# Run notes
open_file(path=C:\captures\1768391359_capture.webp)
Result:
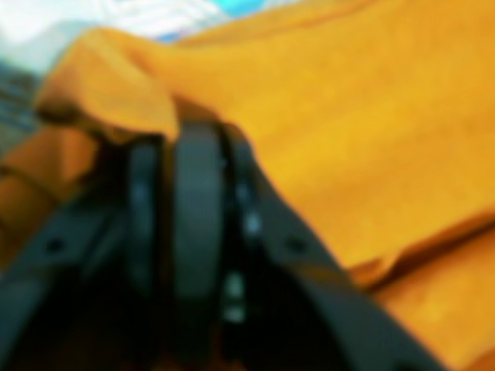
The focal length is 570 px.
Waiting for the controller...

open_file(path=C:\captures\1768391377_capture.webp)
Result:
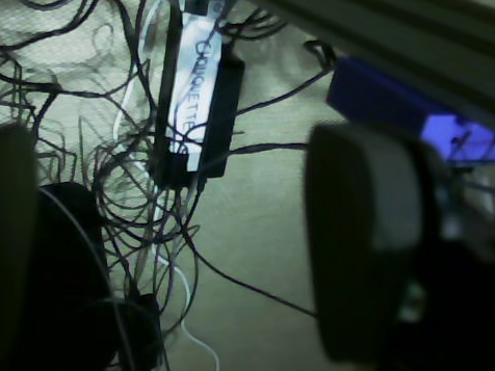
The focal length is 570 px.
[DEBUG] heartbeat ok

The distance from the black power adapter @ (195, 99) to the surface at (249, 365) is 73.8 cm.
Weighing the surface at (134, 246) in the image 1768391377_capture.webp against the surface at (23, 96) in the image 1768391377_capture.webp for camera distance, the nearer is the surface at (23, 96) in the image 1768391377_capture.webp.
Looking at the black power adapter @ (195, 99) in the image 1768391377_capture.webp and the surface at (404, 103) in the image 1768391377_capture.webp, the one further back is the black power adapter @ (195, 99) in the image 1768391377_capture.webp.
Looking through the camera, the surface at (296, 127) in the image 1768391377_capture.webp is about 105.1 cm away.
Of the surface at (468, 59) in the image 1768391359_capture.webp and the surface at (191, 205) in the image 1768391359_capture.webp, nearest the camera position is the surface at (191, 205) in the image 1768391359_capture.webp.
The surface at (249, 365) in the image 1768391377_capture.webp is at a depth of 134.5 cm.
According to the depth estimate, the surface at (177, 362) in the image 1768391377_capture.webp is 125.0 cm from the camera.
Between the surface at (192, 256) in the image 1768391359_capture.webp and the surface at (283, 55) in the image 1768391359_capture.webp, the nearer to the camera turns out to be the surface at (192, 256) in the image 1768391359_capture.webp.
